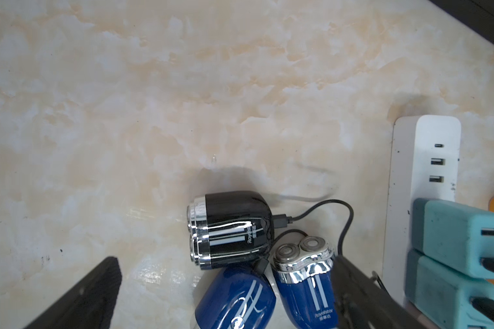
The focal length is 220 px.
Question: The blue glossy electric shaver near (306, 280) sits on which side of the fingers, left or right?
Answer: right

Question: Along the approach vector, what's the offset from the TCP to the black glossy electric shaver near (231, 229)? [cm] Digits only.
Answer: 6.1

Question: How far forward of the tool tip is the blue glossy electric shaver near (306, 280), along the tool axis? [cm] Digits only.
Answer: 4.6

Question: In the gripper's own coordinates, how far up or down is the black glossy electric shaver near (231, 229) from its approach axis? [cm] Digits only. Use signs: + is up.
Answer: -4.2

